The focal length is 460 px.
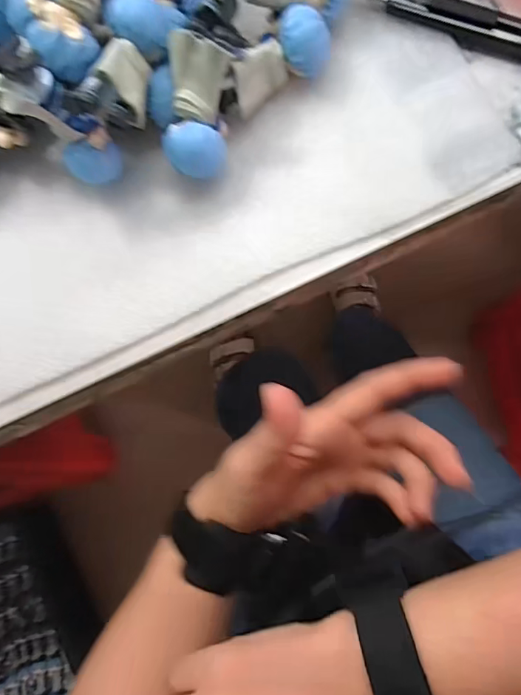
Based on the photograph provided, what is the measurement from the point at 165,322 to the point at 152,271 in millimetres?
27

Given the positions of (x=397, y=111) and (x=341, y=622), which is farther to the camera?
(x=397, y=111)

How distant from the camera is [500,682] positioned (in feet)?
0.549

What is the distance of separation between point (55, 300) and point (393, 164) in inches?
7.35

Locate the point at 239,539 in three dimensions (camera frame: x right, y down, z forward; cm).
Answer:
(-1.2, 10.8, 25.3)

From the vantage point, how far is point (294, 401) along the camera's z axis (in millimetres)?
198

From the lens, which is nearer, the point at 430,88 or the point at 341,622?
the point at 341,622

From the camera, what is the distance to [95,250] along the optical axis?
0.821 ft

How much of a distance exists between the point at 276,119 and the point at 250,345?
28.61 inches

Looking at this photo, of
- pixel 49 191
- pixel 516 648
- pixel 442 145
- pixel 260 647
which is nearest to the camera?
pixel 516 648

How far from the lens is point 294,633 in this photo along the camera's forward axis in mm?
205

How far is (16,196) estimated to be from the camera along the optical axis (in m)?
0.265

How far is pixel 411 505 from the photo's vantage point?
238mm

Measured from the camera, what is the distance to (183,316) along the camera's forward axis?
23.7 centimetres

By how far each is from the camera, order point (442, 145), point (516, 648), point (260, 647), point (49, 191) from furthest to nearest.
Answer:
point (49, 191), point (442, 145), point (260, 647), point (516, 648)

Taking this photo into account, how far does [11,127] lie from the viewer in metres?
0.252

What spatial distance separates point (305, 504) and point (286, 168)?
0.612 feet

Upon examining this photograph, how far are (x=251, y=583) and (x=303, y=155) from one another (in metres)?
0.247

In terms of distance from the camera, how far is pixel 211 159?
0.236m

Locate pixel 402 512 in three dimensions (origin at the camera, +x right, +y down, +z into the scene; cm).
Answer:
(7.8, 9.0, 24.3)

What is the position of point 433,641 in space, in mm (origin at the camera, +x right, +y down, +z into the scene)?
(72, 122, 179)

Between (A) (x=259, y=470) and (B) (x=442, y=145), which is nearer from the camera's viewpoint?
(A) (x=259, y=470)

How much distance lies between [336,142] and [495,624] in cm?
23.6
